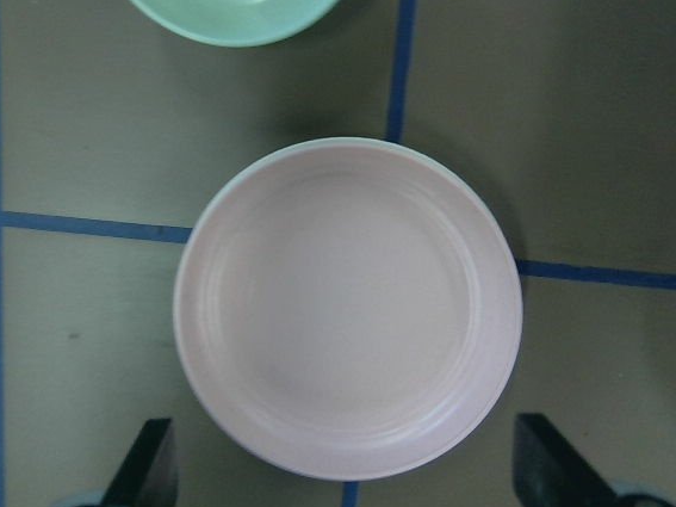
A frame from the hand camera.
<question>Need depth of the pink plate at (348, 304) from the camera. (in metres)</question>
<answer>0.350 m</answer>
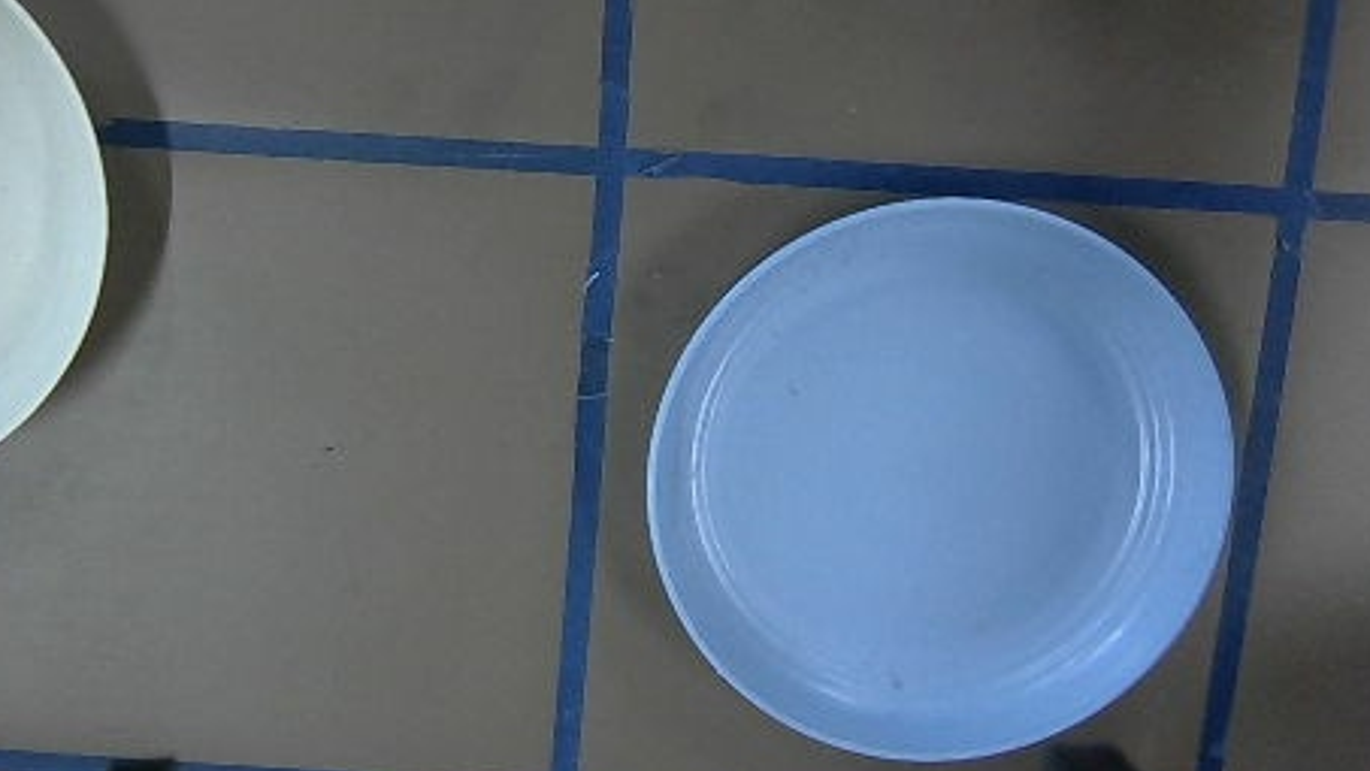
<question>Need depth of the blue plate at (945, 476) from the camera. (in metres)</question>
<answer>0.501 m</answer>
